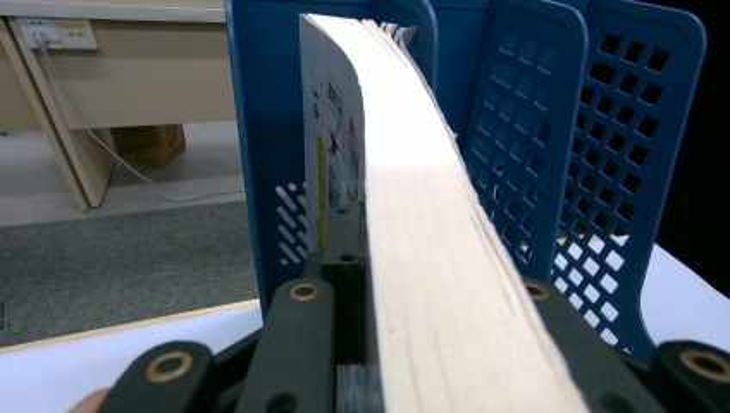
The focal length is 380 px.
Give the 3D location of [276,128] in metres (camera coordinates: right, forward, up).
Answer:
(-0.059, 0.248, 0.052)

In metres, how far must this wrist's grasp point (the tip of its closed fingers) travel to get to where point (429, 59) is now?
0.092

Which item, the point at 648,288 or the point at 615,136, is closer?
the point at 615,136

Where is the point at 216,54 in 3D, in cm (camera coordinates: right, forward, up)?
(-50.1, 125.5, 51.7)

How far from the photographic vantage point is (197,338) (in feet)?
1.071

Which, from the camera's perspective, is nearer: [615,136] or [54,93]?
[615,136]

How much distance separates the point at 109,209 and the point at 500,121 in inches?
63.94

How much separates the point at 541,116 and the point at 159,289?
1254 millimetres

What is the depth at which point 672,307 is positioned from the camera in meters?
0.403

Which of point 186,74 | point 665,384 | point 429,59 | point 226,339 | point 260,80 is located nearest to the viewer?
point 665,384

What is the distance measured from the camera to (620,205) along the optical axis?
10.84 inches

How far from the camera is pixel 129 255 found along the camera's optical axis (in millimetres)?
1271

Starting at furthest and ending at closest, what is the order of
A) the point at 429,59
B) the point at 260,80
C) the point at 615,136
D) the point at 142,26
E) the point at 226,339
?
the point at 142,26
the point at 226,339
the point at 615,136
the point at 260,80
the point at 429,59

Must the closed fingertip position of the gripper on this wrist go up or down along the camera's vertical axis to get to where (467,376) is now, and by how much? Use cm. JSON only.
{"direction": "down", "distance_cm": 1.7}

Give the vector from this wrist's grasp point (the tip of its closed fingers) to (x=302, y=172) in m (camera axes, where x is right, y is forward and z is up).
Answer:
(-0.055, 0.159, 0.032)

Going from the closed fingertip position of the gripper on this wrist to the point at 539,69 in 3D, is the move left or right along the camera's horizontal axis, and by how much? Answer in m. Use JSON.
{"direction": "right", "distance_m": 0.091}

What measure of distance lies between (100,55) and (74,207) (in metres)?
0.630

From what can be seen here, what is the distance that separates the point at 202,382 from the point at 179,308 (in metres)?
1.217

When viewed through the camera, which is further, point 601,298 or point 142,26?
point 142,26

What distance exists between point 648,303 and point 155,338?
499 mm

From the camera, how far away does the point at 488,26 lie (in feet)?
0.814

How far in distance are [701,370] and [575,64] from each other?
0.551 feet

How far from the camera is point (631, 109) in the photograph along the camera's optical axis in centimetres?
25.3

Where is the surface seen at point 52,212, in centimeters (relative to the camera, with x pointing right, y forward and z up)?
(-118.5, 140.6, -2.1)

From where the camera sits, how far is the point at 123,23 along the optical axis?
1.119 meters

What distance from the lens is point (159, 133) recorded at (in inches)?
63.95

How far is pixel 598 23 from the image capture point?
0.262m
